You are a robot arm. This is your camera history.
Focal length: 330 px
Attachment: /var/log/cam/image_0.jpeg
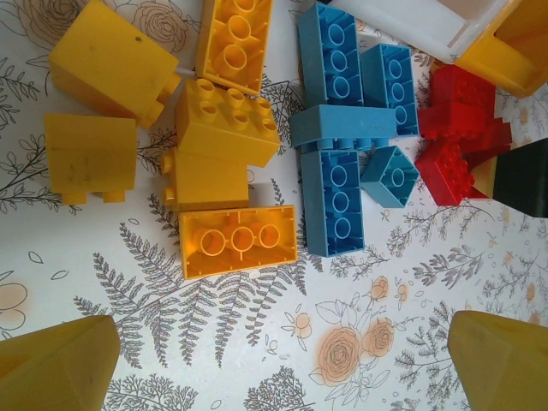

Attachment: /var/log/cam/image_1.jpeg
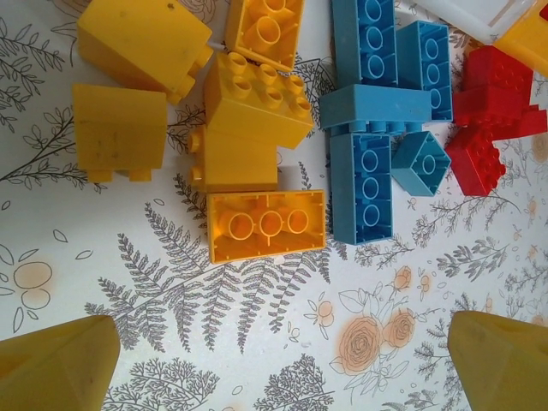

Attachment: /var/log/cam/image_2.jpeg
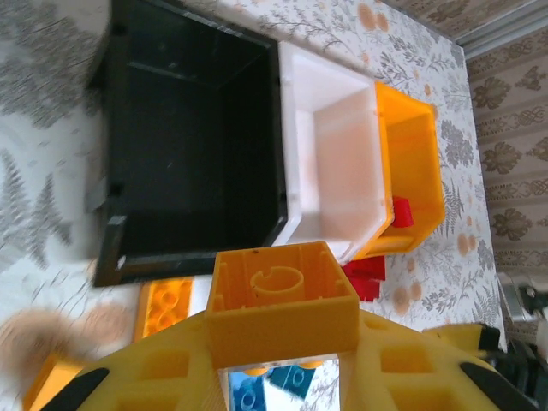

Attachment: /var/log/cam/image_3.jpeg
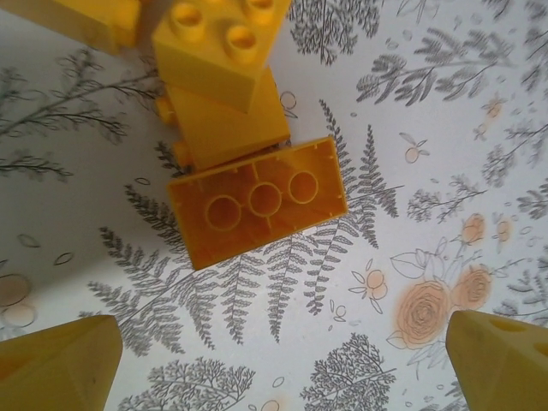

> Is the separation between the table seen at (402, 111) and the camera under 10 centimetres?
No.
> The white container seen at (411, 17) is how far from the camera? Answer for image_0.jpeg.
21.8 centimetres.
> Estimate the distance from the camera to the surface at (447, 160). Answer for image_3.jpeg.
18.1 centimetres.
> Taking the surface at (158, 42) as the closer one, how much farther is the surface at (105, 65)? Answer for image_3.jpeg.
2.3 centimetres.
